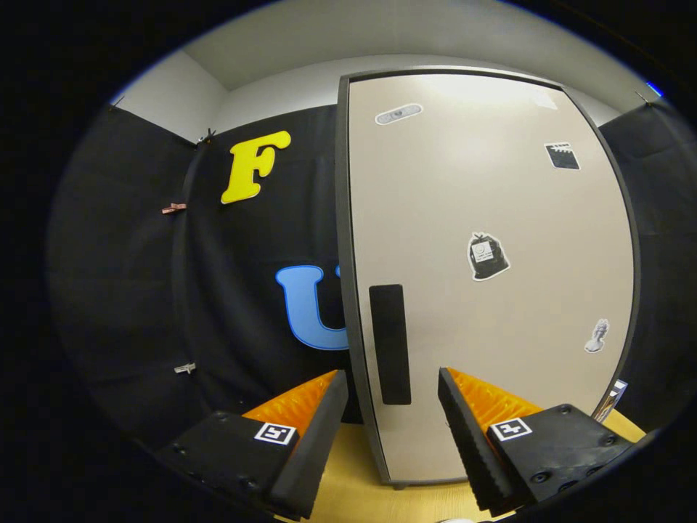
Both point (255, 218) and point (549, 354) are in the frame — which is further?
point (255, 218)

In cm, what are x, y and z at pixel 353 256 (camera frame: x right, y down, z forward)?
(0.4, -0.5, 23.6)

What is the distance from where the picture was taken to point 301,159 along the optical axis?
0.727 meters

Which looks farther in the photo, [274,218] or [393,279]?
[274,218]

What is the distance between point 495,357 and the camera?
186 millimetres

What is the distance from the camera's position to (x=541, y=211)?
175mm

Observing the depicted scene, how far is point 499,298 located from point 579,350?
135 mm

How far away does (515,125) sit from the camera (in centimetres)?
18.1

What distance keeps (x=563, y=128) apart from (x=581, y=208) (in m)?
0.134

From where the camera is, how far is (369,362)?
22.4cm

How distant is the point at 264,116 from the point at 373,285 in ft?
3.332

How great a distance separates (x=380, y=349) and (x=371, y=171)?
0.210 m

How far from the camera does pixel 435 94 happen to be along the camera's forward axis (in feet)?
0.706

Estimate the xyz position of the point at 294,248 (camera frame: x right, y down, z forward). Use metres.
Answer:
(-0.166, -0.047, 0.712)

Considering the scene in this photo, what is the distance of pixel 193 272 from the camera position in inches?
28.86

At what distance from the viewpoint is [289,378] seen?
26.69 inches

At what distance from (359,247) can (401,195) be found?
73 millimetres

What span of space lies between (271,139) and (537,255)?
907 millimetres

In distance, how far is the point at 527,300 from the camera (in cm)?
17.8

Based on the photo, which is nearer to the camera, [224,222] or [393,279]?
[393,279]

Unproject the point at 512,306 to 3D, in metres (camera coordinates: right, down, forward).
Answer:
(0.154, 0.049, 0.183)
